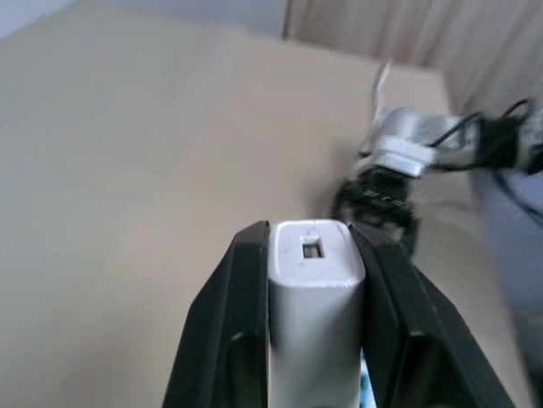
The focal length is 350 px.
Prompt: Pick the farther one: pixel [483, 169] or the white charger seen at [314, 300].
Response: pixel [483, 169]

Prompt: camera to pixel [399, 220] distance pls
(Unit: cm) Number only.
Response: 34.5

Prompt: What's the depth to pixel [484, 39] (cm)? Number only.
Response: 104.8

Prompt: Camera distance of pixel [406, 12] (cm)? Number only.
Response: 104.9

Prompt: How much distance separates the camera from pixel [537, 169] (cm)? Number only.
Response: 36.2

